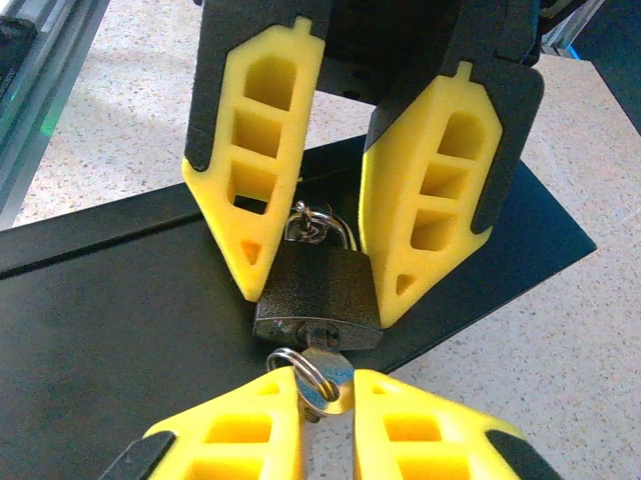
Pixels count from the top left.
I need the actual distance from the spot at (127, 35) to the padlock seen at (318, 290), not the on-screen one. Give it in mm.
485 mm
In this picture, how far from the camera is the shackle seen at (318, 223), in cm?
13.4 cm
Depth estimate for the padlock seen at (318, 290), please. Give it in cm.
9.8 cm
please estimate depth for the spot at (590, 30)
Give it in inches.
24.6 in
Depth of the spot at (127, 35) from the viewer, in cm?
44.7 cm
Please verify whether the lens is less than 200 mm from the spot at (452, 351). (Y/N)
N
